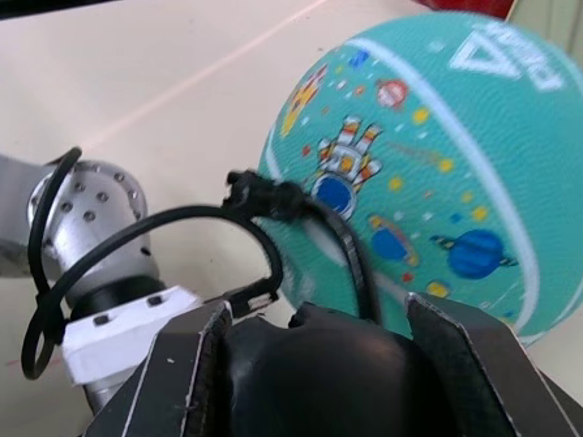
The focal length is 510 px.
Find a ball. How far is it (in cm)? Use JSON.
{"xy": [449, 131], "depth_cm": 18.8}
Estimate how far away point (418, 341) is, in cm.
9.0
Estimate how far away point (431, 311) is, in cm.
8.4
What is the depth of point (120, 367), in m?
0.177
